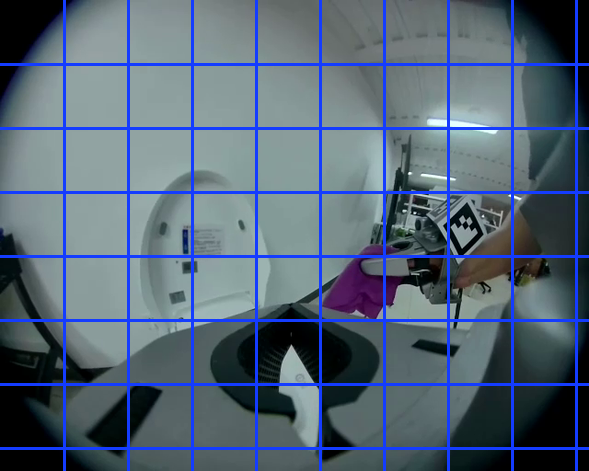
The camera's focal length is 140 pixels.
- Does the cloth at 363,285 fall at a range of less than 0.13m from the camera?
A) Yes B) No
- B)
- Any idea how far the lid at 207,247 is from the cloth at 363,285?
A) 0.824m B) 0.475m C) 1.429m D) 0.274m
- B)
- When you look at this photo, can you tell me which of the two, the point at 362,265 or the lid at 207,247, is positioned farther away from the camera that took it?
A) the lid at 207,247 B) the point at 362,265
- A)
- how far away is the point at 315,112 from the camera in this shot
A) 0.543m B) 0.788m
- B)
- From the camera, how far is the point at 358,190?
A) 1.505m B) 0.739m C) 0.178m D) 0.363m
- A)
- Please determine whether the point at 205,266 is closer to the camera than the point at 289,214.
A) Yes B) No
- A)
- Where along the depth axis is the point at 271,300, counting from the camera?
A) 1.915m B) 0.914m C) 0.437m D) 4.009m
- B)
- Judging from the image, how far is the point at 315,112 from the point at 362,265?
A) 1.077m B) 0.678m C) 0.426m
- A)
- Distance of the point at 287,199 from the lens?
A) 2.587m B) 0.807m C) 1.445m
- B)
